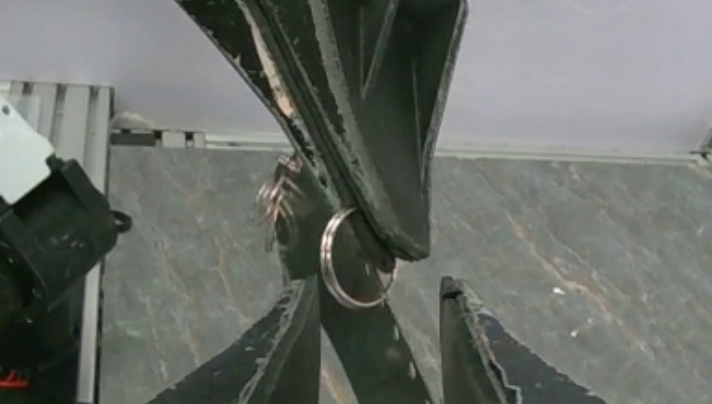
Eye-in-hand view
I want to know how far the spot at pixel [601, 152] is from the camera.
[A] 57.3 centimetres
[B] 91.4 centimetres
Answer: B
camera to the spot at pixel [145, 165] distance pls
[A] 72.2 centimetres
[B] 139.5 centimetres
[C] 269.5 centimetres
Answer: A
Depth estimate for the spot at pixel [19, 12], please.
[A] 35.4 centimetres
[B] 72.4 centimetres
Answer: B
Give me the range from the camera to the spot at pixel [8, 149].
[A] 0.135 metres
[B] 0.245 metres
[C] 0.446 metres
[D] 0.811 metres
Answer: C
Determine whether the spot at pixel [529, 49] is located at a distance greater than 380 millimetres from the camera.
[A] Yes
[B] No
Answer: A
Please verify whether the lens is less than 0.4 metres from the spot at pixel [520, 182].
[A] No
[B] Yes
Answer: A
